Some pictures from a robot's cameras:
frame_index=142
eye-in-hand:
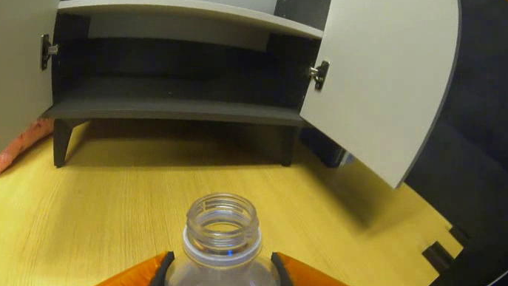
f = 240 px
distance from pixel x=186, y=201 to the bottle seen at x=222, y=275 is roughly 24.0 cm
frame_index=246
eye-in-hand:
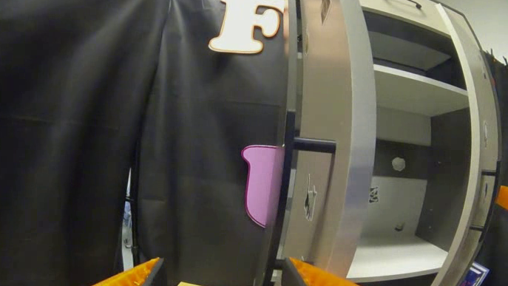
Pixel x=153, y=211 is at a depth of 58.6 cm.
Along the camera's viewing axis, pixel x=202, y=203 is 67.3 cm out.
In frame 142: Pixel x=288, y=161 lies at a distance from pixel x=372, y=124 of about 21.3 cm.
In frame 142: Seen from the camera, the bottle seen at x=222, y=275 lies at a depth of 9.4 cm.
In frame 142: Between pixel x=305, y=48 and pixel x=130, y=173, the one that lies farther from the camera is pixel x=305, y=48.
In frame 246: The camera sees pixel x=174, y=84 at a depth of 65.8 cm.
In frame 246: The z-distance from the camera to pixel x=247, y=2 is 69.1 cm.
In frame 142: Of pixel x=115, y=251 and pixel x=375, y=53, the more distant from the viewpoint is pixel x=375, y=53.
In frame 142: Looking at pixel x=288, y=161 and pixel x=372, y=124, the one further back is pixel x=288, y=161.
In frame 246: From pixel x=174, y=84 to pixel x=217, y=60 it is 15.9 cm.
